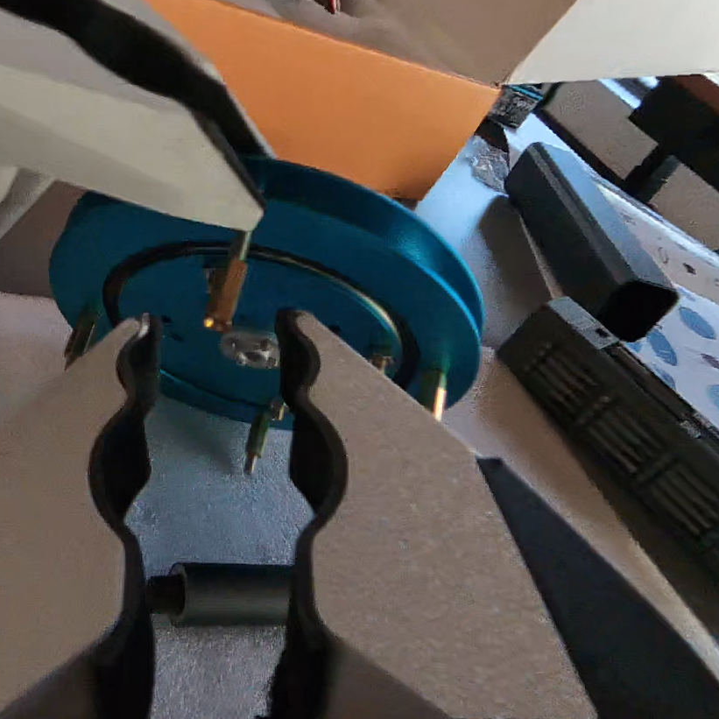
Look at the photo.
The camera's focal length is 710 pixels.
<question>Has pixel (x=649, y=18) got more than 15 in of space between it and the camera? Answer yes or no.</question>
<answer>Yes.</answer>
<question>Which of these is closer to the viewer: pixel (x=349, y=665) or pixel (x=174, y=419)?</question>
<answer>Pixel (x=349, y=665).</answer>
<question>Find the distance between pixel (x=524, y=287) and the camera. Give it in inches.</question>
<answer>19.1 in.</answer>
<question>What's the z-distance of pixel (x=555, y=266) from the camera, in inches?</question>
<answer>20.5 in.</answer>
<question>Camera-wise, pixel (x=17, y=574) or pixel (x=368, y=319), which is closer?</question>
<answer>Pixel (x=17, y=574).</answer>
